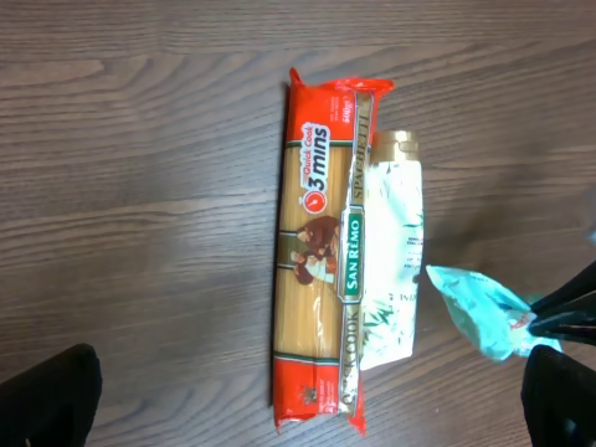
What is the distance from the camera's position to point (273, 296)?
36.5 centimetres

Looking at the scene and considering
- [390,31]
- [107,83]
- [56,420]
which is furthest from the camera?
[390,31]

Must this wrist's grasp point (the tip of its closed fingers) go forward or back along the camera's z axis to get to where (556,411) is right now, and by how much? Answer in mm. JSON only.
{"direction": "back", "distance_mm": 20}

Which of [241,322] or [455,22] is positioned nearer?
[241,322]

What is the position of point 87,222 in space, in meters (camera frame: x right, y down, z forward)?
(-0.172, 0.000, 0.331)

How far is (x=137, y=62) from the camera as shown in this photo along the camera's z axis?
33.9 cm

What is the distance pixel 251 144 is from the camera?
1.184 ft

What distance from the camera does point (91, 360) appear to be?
9.5 centimetres

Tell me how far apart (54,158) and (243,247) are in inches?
6.66

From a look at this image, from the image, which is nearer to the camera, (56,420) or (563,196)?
(56,420)

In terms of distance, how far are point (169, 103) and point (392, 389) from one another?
336 mm

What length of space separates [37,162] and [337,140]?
0.241 meters

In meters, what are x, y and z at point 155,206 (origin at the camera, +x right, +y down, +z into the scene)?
(-0.120, -0.014, 0.343)

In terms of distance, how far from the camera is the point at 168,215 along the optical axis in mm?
345

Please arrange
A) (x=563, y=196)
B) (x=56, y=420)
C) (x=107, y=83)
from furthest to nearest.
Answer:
(x=563, y=196), (x=107, y=83), (x=56, y=420)

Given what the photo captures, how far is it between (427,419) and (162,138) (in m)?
0.368

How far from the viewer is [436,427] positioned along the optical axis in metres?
0.402

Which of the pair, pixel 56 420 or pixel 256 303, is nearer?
pixel 56 420

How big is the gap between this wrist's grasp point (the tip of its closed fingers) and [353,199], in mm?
251

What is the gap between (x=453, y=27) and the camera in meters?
0.407

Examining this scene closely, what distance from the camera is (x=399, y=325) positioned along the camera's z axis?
35.1 centimetres

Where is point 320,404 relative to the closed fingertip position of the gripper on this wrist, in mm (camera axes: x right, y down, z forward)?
(18, 115, 236)

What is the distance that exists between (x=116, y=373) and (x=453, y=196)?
0.352 meters

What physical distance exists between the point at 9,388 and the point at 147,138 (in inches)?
11.62

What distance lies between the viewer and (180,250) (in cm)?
34.7

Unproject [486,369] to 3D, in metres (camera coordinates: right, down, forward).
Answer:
(0.196, 0.152, 0.415)

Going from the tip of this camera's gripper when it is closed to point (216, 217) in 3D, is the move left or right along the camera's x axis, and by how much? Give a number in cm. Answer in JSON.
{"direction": "left", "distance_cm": 7.1}
